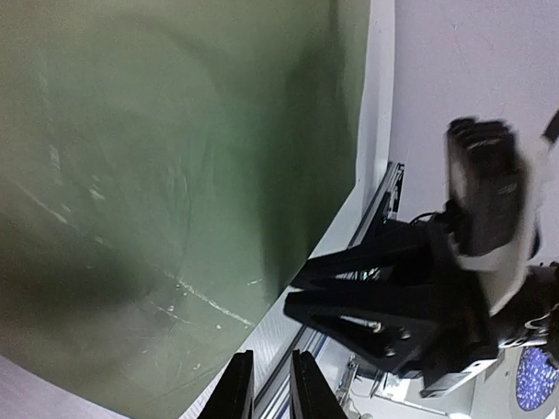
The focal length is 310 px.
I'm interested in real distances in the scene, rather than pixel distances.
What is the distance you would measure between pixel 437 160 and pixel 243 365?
632 millimetres

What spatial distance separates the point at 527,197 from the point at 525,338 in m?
0.116

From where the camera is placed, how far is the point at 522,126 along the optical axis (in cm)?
46.7

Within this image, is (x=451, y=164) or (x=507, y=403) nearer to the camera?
(x=451, y=164)

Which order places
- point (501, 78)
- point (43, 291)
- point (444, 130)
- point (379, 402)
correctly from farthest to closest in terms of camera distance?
point (379, 402)
point (444, 130)
point (501, 78)
point (43, 291)

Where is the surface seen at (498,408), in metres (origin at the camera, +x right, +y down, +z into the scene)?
(2.962, 2.699, 2.914)

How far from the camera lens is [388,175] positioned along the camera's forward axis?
24.63 inches

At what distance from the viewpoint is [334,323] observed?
163 millimetres

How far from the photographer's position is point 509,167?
8.6cm

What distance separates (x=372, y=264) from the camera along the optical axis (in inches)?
6.52

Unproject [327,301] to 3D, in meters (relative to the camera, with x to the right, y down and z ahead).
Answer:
(0.024, 0.045, 0.149)

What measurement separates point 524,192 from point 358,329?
0.115m

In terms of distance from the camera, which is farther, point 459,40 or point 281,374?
point 459,40

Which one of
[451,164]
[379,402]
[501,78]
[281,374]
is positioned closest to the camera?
[451,164]

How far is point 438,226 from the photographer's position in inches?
6.54

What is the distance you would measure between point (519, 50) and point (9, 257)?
2.228 ft

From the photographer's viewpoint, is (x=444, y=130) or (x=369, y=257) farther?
(x=444, y=130)

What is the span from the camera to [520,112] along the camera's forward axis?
1.494ft

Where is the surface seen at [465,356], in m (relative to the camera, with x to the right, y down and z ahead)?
(0.088, 0.070, 0.119)

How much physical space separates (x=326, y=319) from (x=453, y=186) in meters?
0.095

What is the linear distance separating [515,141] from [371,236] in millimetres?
427

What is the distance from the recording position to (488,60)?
43.9 centimetres

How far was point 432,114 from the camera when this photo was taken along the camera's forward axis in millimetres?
549
